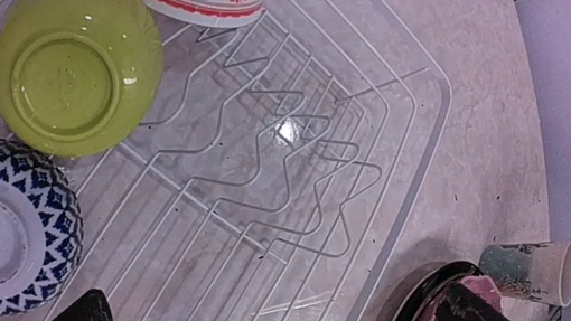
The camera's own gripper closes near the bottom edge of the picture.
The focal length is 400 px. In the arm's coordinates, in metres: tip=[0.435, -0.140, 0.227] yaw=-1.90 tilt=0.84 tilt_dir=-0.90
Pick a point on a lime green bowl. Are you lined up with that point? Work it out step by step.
Lime green bowl: pixel (77, 53)
Going straight down, the gripper lands at: (123, 240)
Offset right in the picture ≈ -0.048 m
Offset up in the picture ≈ 0.102 m
Picture right, in the arm's axes = (cos(yaw), sin(yaw)) = (cos(-1.90), sin(-1.90)) = (-0.323, -0.946)
Picture up, in the arm's axes = (-sin(yaw), cos(yaw)) = (0.946, -0.323)
Move = offset right × picture right + offset up × picture up = -0.048 × (-0.323, -0.946) + 0.102 × (0.946, -0.323) = (0.112, 0.012) m
Target = tip + move = (0.435, -0.140) + (0.112, 0.012) = (0.547, -0.128) m
Length of the move = √(0.112² + 0.012²) = 0.113 m
Lined up (within 0.02 m)? 0.113 ≥ 0.02, so no
